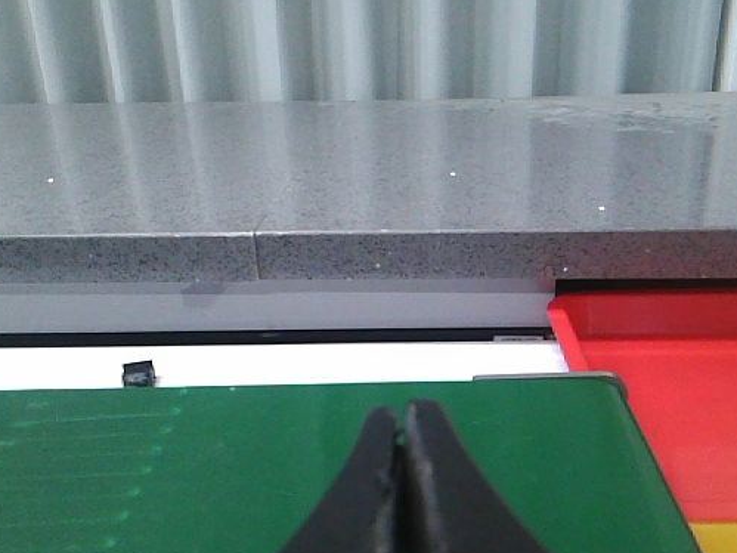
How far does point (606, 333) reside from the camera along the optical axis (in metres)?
0.55

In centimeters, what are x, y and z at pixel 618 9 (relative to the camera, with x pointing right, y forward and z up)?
(32.5, 93.5, 34.8)

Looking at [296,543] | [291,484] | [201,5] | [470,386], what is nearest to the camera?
[296,543]

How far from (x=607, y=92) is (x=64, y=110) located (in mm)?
742

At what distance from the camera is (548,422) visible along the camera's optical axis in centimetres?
34.2

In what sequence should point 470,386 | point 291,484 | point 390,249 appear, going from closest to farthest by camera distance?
point 291,484 → point 470,386 → point 390,249

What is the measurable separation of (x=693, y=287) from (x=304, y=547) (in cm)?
51.4

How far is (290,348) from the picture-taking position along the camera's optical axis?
57.2cm

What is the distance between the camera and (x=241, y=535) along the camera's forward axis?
0.28 meters

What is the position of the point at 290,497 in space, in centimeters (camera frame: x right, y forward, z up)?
(-3.2, 30.4, -9.1)

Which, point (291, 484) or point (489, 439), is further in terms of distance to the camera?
point (489, 439)

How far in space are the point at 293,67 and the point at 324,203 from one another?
0.47 m

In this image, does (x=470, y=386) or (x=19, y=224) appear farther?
(x=19, y=224)

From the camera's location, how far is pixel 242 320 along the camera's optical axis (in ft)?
1.91

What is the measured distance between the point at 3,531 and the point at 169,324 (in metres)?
0.30

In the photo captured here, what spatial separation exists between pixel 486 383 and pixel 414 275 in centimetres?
17.1

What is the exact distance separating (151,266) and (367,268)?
6.30 inches

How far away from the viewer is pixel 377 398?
0.37 metres

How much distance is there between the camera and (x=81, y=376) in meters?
0.56

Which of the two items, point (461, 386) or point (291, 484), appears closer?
point (291, 484)

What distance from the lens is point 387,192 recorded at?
2.012 ft

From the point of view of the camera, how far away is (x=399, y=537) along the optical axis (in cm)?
8.6

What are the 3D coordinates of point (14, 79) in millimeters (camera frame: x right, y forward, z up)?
(-496, 1048, 277)
